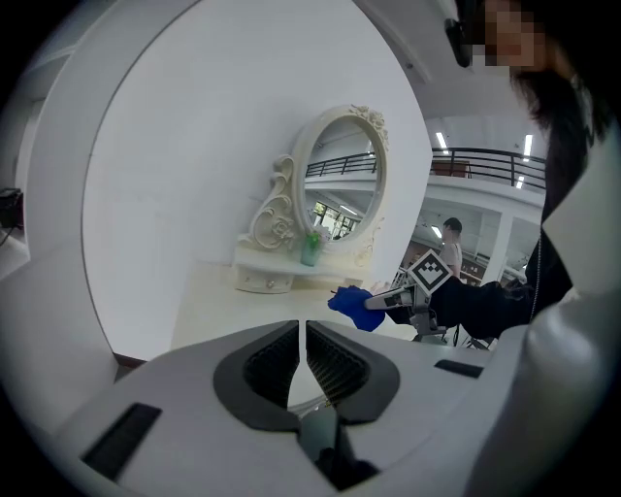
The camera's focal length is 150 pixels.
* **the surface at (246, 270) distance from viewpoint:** 369 mm
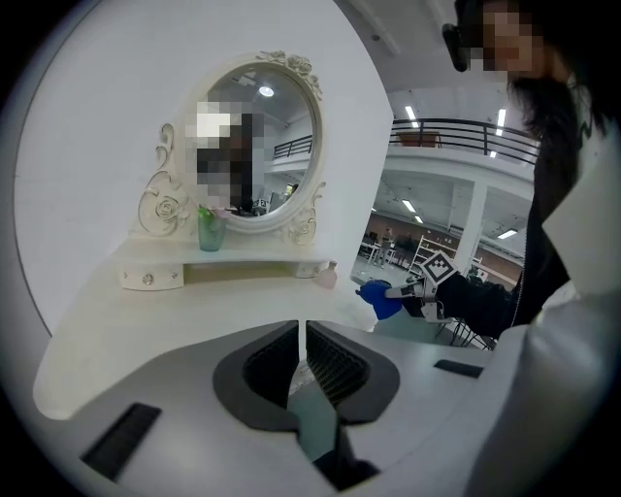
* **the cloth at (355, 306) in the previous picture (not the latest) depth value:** 321 mm
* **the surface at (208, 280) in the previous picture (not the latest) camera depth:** 366 mm
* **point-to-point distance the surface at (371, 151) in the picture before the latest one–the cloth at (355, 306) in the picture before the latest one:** 719 mm
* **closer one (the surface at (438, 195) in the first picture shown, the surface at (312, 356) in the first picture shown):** the surface at (312, 356) in the first picture shown
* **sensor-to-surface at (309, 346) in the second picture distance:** 96 mm
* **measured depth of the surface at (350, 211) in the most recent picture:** 848 mm
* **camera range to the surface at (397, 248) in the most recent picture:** 5139 mm
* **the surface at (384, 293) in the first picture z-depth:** 283 mm
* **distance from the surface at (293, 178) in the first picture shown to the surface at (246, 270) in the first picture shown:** 320 mm
